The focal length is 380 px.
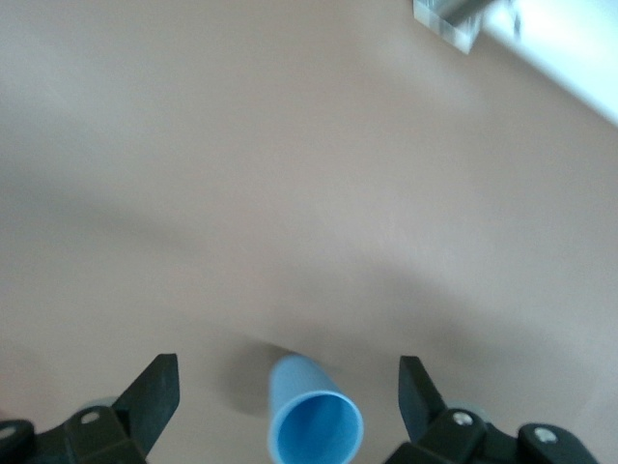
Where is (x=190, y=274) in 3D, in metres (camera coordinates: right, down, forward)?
(-0.122, 0.038, 0.377)

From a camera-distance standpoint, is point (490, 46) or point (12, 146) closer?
point (12, 146)

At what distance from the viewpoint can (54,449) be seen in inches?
3.93

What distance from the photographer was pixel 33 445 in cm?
9.9

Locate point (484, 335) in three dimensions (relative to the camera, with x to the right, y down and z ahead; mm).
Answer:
(215, 125, 465)

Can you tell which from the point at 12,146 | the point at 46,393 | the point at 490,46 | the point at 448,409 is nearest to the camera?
the point at 448,409

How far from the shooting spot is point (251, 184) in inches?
14.92

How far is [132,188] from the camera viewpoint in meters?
0.355

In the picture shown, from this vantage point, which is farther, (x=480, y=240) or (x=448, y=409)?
(x=480, y=240)

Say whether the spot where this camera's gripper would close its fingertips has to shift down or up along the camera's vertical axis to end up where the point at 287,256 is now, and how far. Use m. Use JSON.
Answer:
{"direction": "up", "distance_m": 0.041}

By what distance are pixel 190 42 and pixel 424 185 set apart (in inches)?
11.05

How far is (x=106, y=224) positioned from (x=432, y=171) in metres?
0.343

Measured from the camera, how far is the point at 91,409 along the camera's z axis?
0.106 m

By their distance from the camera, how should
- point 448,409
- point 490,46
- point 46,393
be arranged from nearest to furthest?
point 448,409 → point 46,393 → point 490,46

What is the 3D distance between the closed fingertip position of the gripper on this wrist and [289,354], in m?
0.256

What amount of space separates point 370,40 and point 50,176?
338 millimetres

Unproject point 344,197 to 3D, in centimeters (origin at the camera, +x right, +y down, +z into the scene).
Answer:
(3.5, -4.1, 40.2)

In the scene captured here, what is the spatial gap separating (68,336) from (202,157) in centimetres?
21.7

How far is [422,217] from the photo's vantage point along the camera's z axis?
426mm

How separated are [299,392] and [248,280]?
0.126m

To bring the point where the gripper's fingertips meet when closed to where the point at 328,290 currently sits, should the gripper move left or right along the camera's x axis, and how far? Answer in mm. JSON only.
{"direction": "right", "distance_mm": 29}

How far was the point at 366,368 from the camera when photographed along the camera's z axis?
0.434 meters

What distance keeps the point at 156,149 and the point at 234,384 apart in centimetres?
25.5

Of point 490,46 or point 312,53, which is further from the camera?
point 490,46

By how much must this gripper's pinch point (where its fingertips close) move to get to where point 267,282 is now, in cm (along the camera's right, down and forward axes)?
(-3.6, -1.3, 23.2)

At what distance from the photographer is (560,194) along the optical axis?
46.5 cm

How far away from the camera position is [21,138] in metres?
0.330
